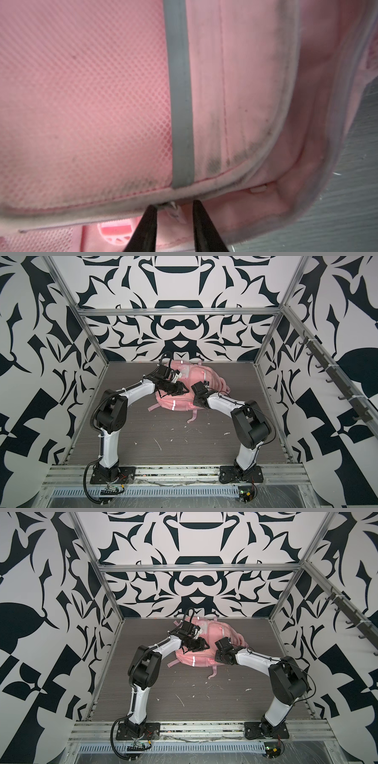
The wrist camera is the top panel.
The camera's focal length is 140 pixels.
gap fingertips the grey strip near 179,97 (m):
0.068
